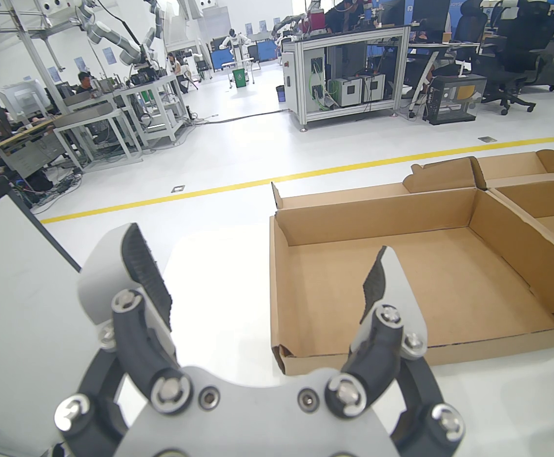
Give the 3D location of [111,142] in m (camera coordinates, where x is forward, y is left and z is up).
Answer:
(3.330, 2.529, 1.317)

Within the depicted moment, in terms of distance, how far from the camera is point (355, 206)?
1.229 feet

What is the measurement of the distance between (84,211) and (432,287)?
2.900m

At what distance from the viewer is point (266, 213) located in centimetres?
179.6

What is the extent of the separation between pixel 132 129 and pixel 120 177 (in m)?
0.867

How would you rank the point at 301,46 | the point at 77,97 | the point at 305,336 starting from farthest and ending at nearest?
the point at 77,97
the point at 301,46
the point at 305,336

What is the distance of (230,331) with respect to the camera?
296mm

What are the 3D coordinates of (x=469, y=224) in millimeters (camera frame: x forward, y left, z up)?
(381, -306, 6)

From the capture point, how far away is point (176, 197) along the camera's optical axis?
2.148 metres

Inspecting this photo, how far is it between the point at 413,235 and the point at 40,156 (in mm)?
4319

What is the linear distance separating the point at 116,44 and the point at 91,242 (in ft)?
8.068

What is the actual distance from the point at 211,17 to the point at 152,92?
3.823 meters

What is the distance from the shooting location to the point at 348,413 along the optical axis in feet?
0.173

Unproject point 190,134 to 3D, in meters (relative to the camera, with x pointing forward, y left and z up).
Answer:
(3.561, 1.353, 1.478)

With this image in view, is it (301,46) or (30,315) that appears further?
(301,46)

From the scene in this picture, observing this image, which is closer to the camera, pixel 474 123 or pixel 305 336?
pixel 305 336

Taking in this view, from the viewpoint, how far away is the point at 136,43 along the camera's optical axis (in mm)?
2940

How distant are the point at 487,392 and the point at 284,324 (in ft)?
0.661

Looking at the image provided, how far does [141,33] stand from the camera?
151.35 inches

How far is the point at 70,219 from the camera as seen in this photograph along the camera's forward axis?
6.853ft

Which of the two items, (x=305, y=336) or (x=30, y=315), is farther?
(x=30, y=315)

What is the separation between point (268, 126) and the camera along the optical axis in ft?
10.727

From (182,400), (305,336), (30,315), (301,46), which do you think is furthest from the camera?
(301,46)
